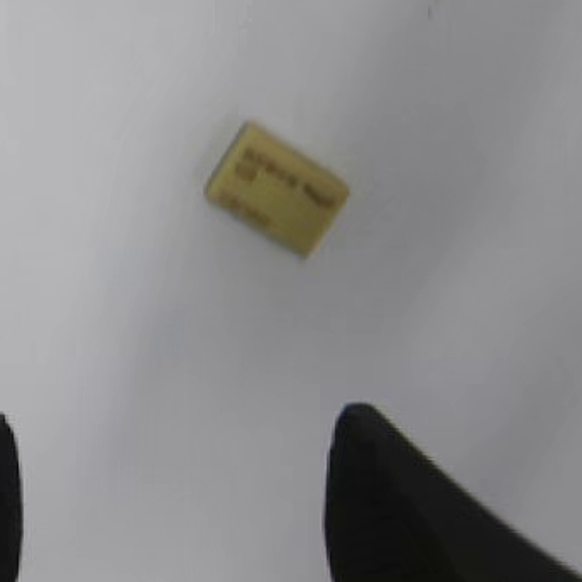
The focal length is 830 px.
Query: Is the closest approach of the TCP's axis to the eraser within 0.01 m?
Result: No.
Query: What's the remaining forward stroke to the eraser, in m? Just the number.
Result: 0.103
